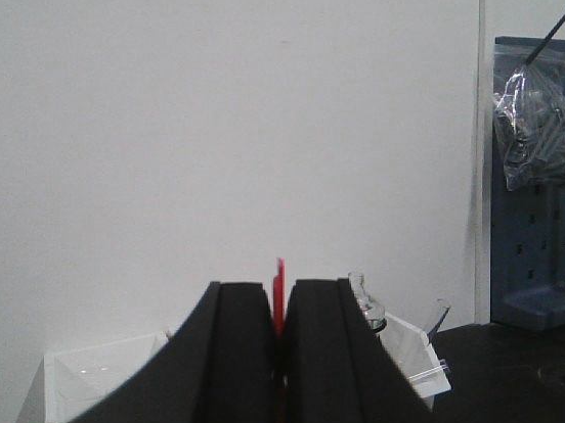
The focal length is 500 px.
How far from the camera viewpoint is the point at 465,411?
0.721 metres

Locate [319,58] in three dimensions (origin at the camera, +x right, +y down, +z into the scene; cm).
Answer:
(6.1, -25.0, 81.1)

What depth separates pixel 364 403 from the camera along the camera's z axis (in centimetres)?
7.7

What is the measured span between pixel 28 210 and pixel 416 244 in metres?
0.658

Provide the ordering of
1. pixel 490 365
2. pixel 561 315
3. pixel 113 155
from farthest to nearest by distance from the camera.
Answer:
pixel 561 315 > pixel 490 365 > pixel 113 155

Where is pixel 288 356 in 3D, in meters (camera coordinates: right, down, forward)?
(0.001, 0.027, 0.096)

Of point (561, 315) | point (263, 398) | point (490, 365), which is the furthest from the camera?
point (561, 315)

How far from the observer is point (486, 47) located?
95.0cm

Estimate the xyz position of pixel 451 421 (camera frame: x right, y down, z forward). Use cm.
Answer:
(23.2, 28.7, 71.2)

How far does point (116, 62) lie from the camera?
2.222ft

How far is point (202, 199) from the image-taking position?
0.756m

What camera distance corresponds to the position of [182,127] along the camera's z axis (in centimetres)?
72.9

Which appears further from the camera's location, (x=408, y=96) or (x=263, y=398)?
(x=408, y=96)

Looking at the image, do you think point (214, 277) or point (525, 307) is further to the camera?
point (525, 307)

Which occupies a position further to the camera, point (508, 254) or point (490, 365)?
point (508, 254)

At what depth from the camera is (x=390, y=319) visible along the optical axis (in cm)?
77.8

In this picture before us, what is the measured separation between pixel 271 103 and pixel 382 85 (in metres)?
0.216

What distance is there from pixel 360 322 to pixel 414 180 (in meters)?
0.868

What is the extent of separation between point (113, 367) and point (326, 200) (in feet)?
1.350

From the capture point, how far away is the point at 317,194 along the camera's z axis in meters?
0.845

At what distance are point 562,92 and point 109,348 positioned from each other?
94.7cm

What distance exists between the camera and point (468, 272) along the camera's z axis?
1.030 m

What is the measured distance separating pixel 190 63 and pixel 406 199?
0.461 meters
